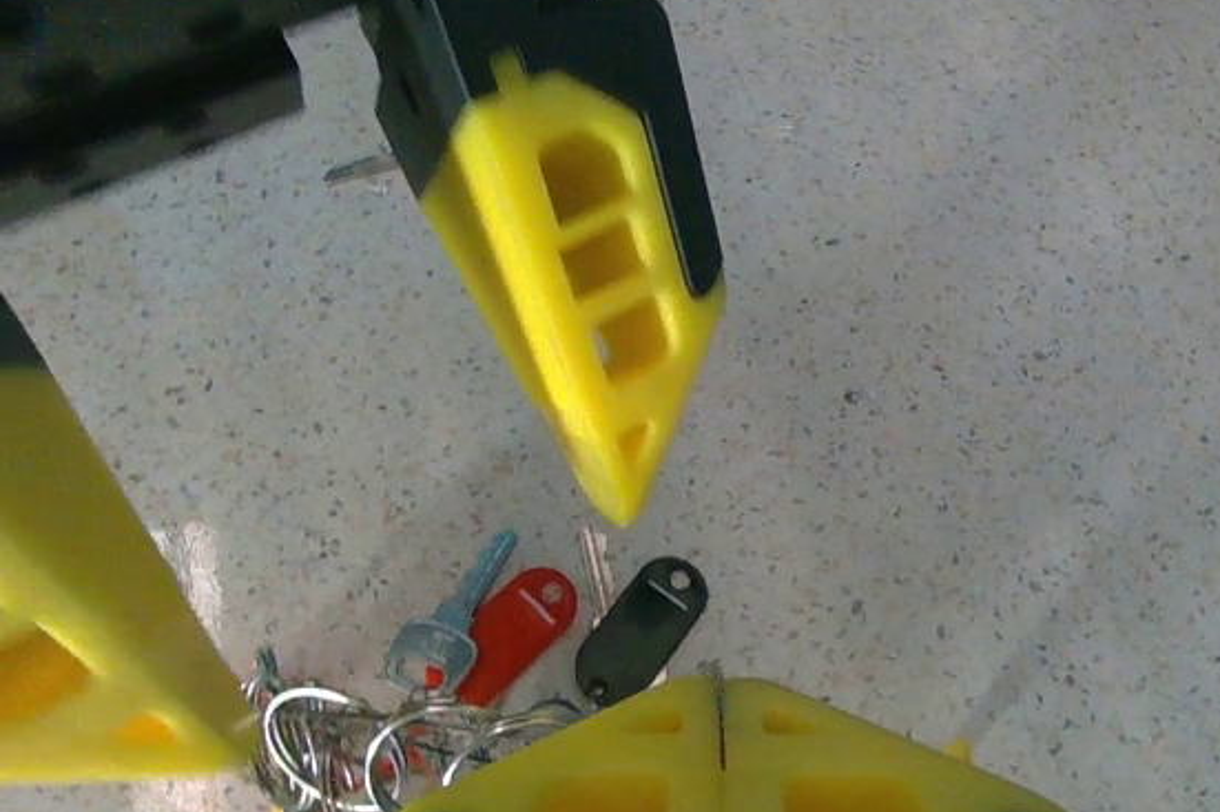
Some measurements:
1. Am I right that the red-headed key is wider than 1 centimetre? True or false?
True
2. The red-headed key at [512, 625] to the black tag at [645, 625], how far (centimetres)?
3.8 centimetres
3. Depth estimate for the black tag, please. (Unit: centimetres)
25.0 centimetres
